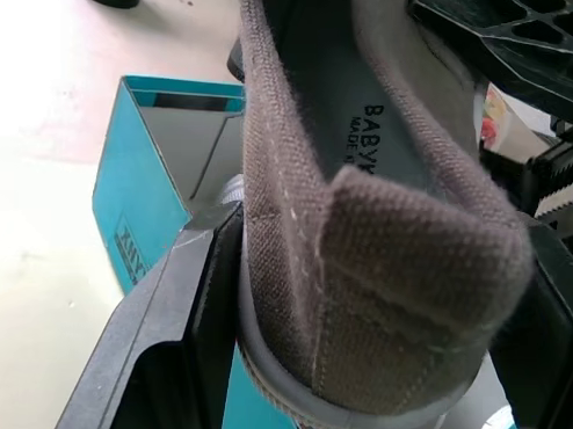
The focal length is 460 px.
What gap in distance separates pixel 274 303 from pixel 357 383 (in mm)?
17

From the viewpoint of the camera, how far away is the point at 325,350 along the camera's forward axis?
66 mm

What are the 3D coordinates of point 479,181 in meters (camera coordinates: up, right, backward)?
(0.005, 0.028, -0.065)

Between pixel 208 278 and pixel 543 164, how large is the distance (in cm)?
12.3

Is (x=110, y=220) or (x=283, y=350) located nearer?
(x=283, y=350)

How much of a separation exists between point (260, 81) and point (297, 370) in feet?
0.150

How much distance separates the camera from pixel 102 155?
0.794ft

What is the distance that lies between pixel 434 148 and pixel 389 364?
0.114ft

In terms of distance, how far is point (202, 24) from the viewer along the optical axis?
1.537 ft

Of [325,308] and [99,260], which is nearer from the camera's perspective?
[325,308]

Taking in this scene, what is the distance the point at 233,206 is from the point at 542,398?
0.063m

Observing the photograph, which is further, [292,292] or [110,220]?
[110,220]

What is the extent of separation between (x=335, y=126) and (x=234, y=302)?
4.2cm

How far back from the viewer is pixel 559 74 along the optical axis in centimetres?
9.3

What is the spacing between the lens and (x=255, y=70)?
0.241ft

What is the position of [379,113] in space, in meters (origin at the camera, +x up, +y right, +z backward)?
(0.021, 0.019, -0.094)

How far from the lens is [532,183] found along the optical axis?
0.146 metres

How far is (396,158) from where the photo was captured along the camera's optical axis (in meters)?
0.091

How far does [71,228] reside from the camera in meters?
0.249

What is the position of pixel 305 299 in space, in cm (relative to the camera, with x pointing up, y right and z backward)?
(-1.2, 0.3, -6.3)

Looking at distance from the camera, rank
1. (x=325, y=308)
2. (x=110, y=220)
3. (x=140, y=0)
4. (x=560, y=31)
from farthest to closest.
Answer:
(x=140, y=0)
(x=110, y=220)
(x=560, y=31)
(x=325, y=308)

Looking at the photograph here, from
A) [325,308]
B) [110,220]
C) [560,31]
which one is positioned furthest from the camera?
[110,220]

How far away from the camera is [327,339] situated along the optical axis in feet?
0.209
